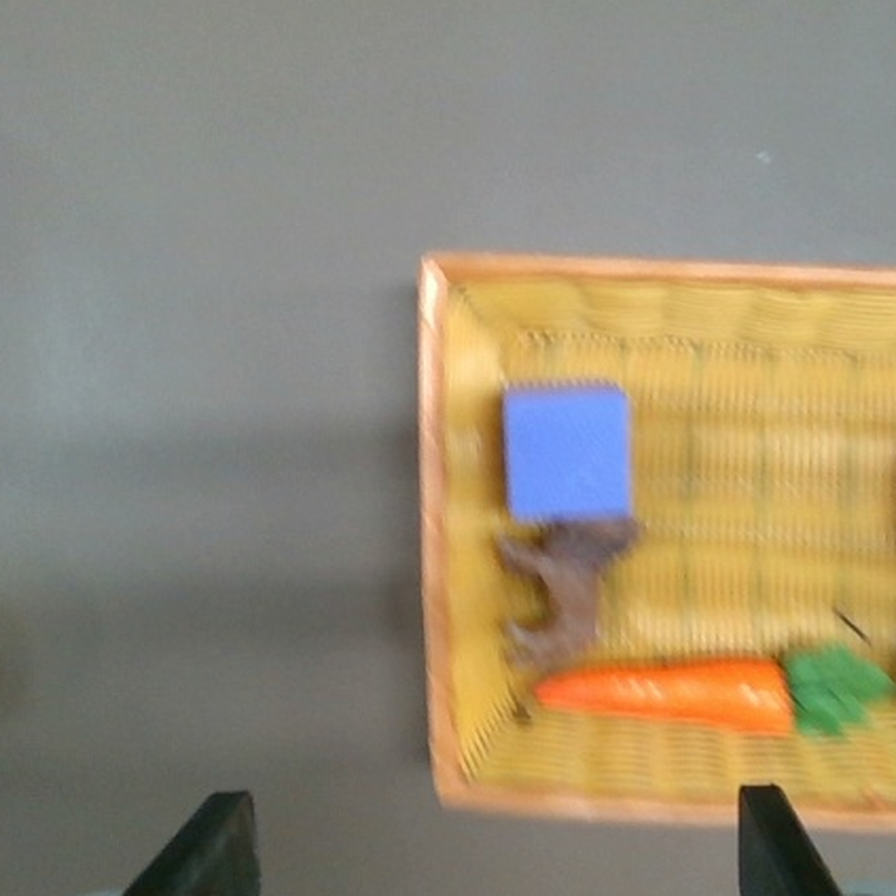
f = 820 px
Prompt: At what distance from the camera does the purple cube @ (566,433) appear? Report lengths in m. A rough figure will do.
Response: About 0.40 m.

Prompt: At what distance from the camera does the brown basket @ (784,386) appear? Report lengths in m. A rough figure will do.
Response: About 0.46 m.

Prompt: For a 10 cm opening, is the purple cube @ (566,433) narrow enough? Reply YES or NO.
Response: YES

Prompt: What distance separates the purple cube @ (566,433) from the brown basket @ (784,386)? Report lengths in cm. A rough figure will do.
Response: The distance is about 14 cm.

